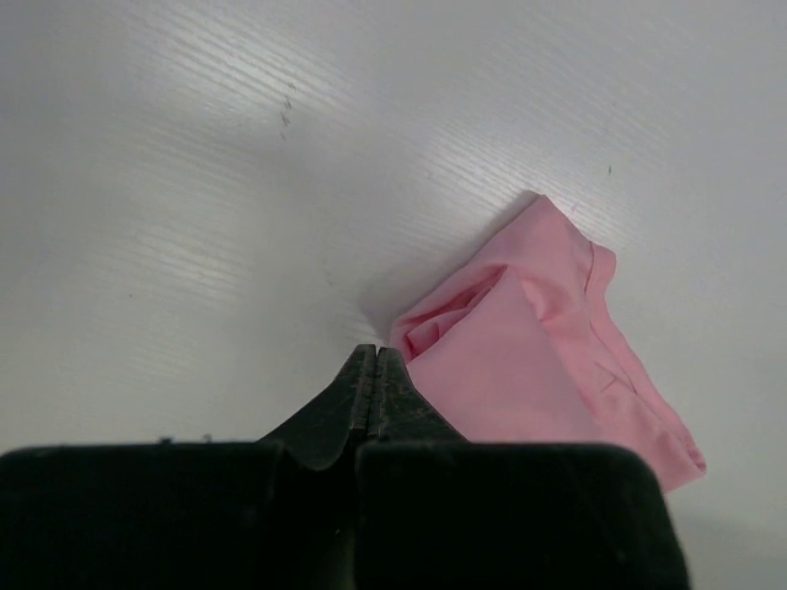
How far do the fingertips need to slide left or right to match up with the pink cloth at column 514, row 349?
The lateral move that lines the hand up with the pink cloth at column 514, row 349 is 7.3 cm to the right.
How far forward must the end effector still travel before its fingertips draw even with the pink cloth at column 514, row 349?
The forward offset of the pink cloth at column 514, row 349 from the gripper's fingertips along the approach axis is 7.0 cm.
